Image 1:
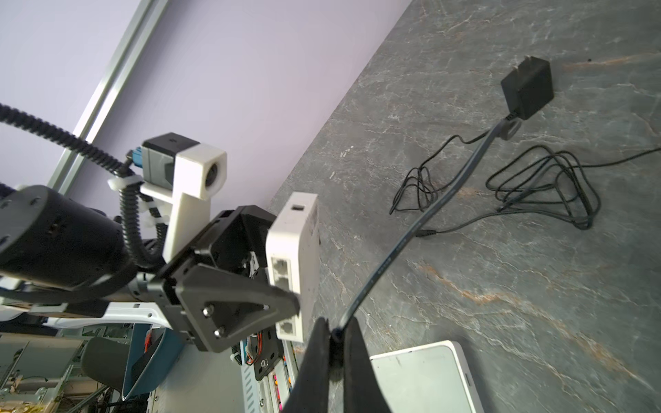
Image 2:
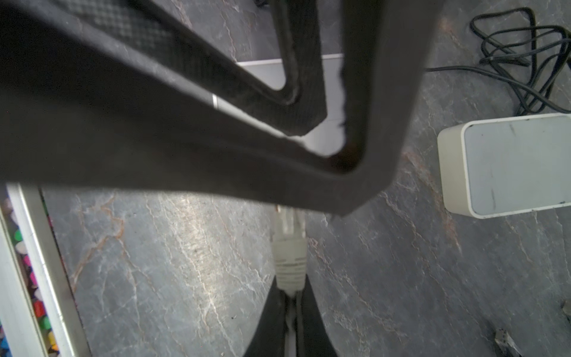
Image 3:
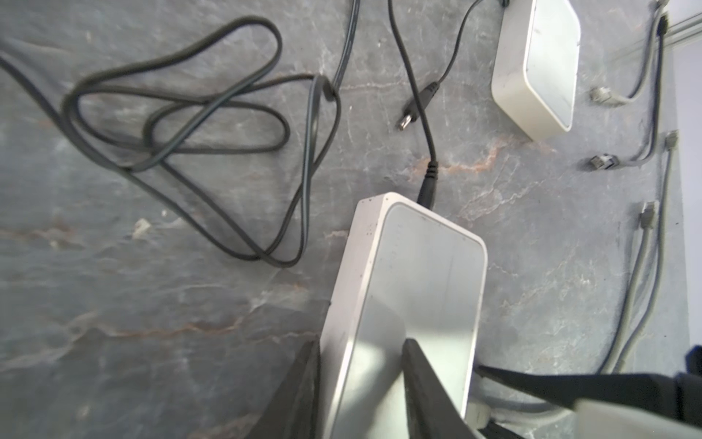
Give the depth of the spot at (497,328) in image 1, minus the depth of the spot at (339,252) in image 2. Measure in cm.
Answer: 5.2cm.
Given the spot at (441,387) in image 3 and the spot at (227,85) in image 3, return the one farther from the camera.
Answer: The spot at (227,85) in image 3.
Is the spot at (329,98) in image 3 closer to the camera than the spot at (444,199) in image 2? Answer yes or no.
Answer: Yes.
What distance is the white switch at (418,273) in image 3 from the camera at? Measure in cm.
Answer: 10.1cm.
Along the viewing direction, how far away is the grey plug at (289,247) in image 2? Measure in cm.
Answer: 6.9cm.
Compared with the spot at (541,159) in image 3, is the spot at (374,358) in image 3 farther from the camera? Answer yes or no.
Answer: No.
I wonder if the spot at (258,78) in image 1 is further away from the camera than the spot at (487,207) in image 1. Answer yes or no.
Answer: Yes.
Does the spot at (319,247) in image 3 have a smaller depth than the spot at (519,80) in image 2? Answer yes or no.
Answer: Yes.
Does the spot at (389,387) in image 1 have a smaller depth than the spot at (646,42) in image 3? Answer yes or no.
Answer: Yes.
